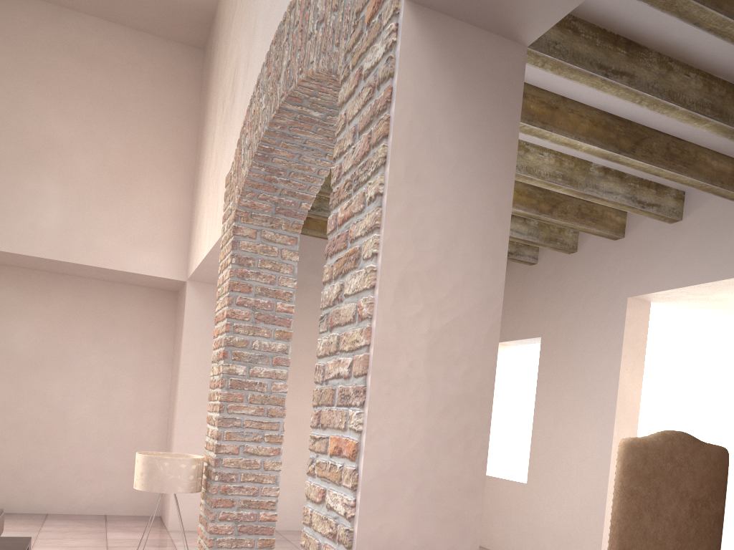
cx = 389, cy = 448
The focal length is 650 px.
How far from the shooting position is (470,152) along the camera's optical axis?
1777mm

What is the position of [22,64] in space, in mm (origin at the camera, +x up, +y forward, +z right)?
(3067, 5180, -2921)

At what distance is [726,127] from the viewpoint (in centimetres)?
312

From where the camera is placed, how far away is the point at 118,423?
248 inches

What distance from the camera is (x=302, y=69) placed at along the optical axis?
98.7 inches

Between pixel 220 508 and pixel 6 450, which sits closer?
pixel 220 508

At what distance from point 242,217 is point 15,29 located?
128 inches

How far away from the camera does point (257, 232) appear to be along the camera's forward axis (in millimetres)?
3746

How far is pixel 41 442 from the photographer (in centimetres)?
604

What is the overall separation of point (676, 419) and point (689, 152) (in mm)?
4839

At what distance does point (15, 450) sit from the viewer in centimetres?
596

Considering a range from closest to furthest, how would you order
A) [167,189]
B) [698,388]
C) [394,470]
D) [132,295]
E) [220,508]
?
[394,470], [220,508], [167,189], [132,295], [698,388]

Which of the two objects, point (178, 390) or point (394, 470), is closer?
point (394, 470)

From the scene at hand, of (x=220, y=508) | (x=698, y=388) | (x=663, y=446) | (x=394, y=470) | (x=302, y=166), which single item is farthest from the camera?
(x=698, y=388)

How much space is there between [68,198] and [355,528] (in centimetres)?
501

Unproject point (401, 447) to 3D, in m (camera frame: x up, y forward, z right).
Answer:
(0.00, 1.76, 0.03)

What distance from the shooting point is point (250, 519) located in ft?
12.6

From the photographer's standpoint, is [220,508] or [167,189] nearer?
[220,508]

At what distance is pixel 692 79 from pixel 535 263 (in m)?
2.94

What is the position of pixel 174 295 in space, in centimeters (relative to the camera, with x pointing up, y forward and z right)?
(151, 641, -212)

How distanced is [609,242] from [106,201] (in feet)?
13.7

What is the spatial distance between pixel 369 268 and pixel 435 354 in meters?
0.29

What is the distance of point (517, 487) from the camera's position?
597cm
